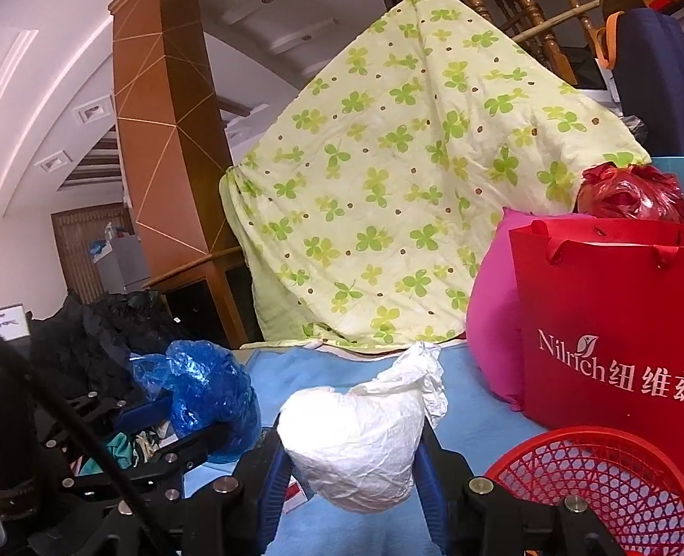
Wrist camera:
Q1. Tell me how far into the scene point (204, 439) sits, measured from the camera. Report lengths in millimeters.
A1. 164 mm

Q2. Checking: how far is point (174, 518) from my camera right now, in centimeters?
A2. 5.9 cm

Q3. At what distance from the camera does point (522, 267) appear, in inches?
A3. 15.9 in

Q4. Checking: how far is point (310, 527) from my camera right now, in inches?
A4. 14.8 in

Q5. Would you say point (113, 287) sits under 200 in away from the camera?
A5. Yes

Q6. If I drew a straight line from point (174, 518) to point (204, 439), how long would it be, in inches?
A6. 4.6 in

